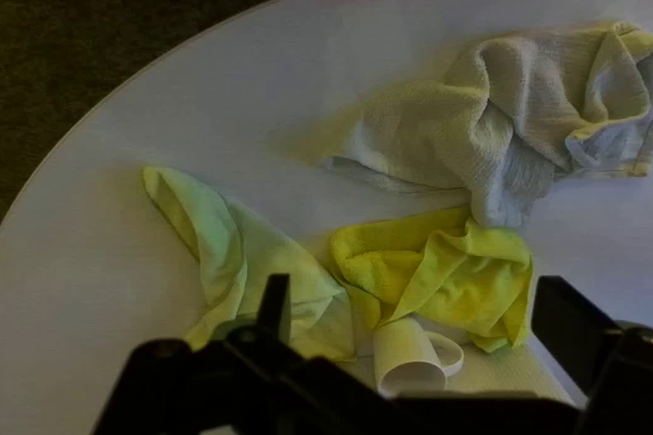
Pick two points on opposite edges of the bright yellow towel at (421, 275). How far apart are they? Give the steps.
Physical span: about 24.5 cm
Opposite edges: (337, 269), (529, 283)
Span in the image = sqrt((529 - 337)^2 + (283 - 269)^2) = 193 px
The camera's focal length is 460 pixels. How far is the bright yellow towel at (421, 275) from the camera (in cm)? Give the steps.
Distance = focal length * physical span / span in the image = 460 * 24.5 / 193 = 58.4 cm
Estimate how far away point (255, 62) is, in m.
0.454
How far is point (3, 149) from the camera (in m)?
1.232
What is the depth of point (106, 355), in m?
0.626
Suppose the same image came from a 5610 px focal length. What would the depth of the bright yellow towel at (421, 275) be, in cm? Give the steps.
Distance = focal length * physical span / span in the image = 5610 * 24.5 / 193 = 712.2 cm
